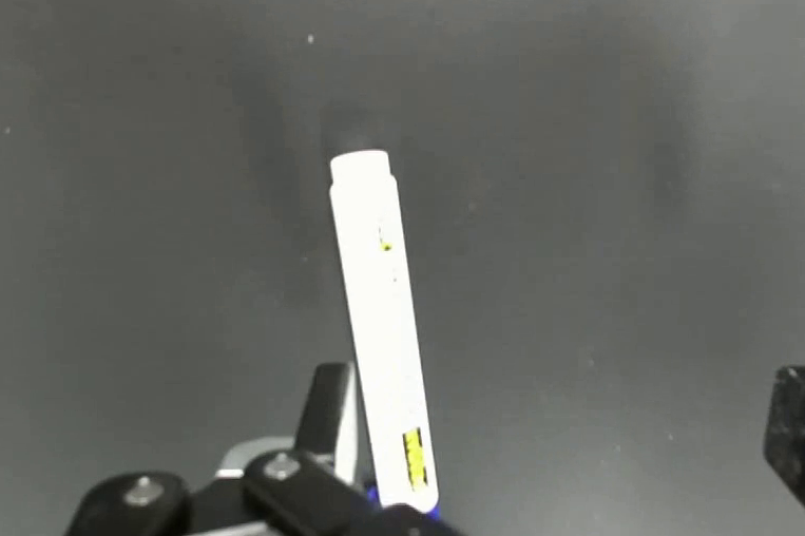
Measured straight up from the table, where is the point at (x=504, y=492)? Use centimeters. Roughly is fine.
0 cm.

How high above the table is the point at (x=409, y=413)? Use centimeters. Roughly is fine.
2 cm.

